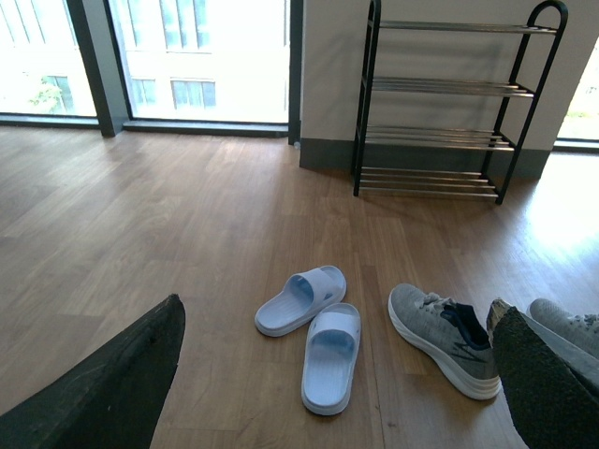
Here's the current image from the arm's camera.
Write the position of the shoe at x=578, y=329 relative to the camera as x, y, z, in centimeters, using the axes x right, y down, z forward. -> (51.3, 18.6, 67.6)
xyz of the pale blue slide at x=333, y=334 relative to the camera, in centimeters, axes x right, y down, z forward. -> (6.4, 19.5, 68.5)
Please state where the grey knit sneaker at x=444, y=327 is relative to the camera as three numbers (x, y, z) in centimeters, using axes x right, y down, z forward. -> (25.8, 17.7, 66.0)
